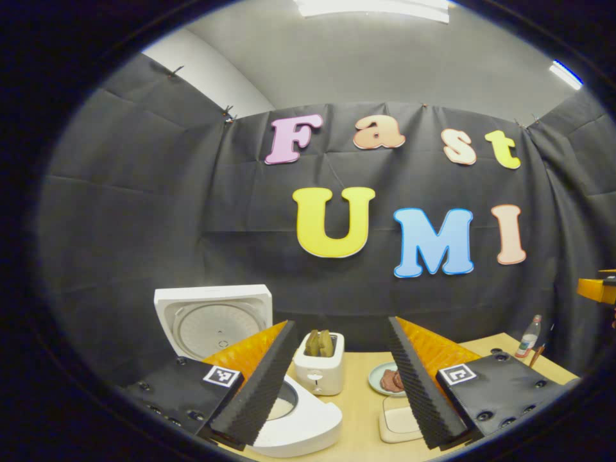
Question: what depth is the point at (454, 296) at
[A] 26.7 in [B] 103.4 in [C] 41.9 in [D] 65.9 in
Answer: A

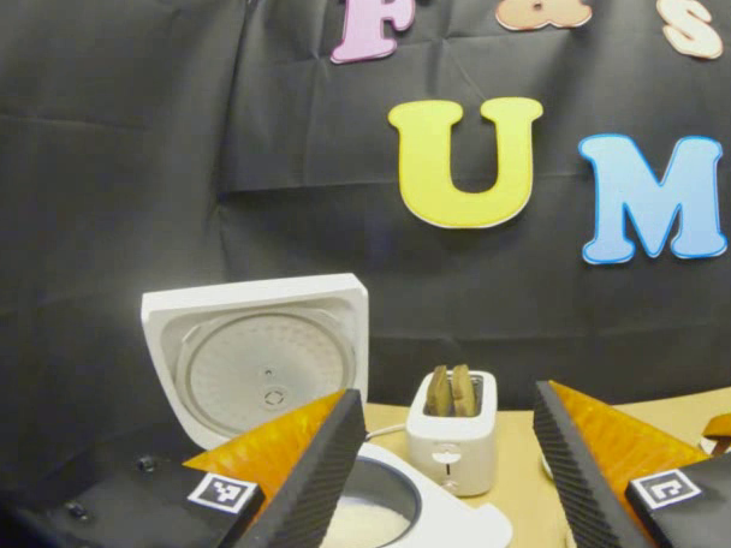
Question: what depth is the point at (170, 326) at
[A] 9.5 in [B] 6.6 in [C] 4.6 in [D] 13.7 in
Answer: D

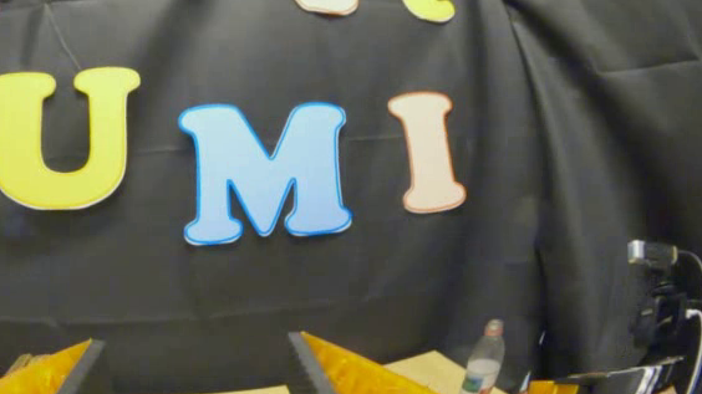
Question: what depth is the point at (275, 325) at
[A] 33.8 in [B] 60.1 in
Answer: A

